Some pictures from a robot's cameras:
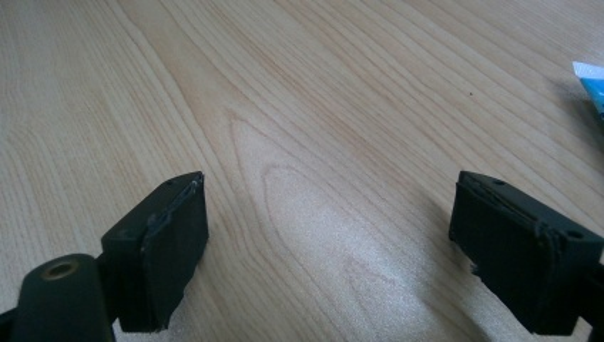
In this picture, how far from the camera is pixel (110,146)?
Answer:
12.1 centimetres
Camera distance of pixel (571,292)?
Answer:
6.1 centimetres
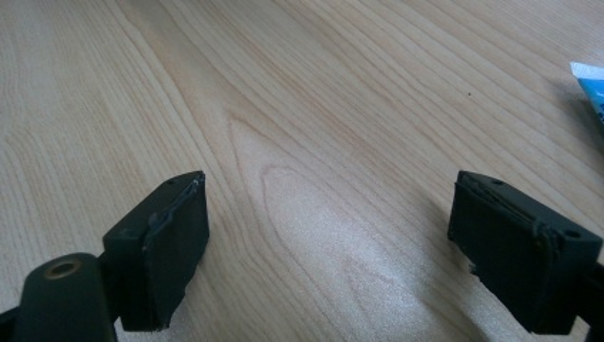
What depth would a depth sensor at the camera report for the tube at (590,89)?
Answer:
11.8 centimetres
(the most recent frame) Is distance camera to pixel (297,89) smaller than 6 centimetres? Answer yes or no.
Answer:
no
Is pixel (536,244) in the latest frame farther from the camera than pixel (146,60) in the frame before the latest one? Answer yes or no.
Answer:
no
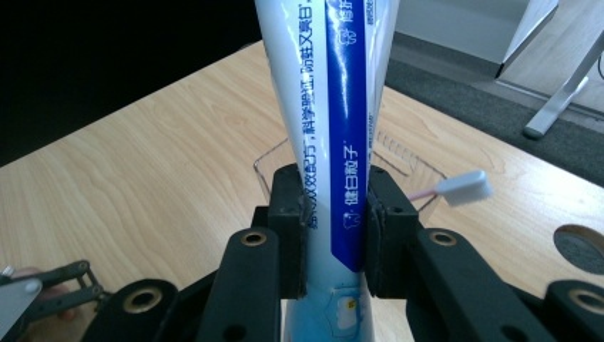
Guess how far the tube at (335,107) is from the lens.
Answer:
8.0 centimetres
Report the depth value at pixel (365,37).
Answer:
7.8 centimetres
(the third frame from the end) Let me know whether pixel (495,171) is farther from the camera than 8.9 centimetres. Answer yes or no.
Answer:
yes
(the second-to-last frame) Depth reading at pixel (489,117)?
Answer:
12.5 centimetres
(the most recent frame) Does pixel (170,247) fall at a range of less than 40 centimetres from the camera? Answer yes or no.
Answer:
yes
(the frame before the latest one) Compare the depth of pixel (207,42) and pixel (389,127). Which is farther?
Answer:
pixel (207,42)
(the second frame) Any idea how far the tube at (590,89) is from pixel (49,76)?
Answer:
22.6 centimetres
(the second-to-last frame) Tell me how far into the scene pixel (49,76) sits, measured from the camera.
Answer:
13.9 centimetres
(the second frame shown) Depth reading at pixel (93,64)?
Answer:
14.2 centimetres
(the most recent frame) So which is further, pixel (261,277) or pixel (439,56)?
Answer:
pixel (439,56)
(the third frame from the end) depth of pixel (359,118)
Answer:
12.5 centimetres
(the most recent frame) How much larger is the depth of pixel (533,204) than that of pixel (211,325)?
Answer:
26.4 centimetres
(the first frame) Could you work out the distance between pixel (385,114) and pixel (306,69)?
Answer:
4.1 centimetres
